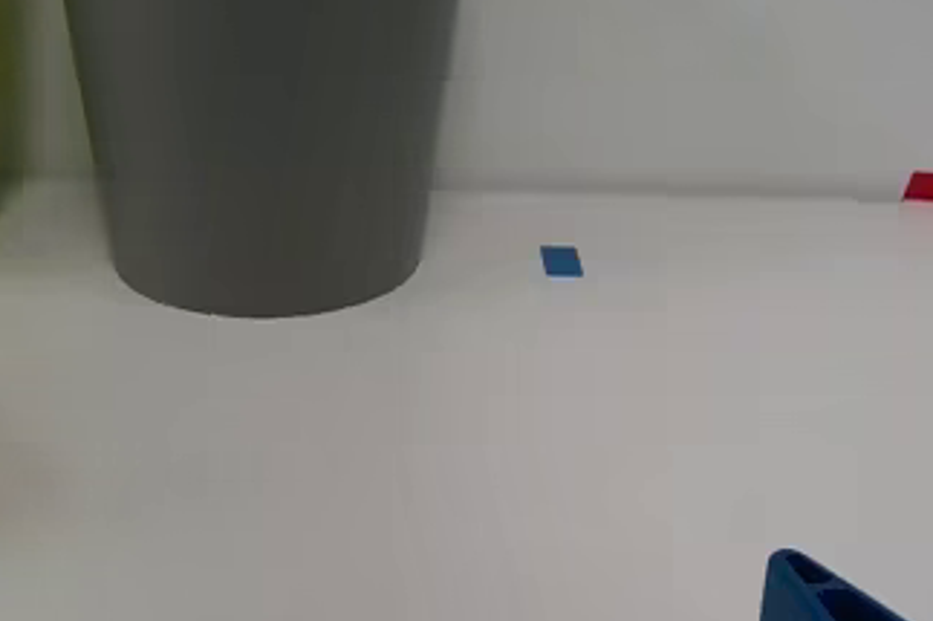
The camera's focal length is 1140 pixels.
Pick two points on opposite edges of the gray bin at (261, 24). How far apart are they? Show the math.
Real size ≈ 16.4 cm
Edge pixels: (73, 43), (449, 43)
Size in the image = 449 − 73 = 376 px
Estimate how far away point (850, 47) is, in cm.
63.5
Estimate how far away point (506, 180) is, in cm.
67.3
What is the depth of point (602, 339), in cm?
49.5
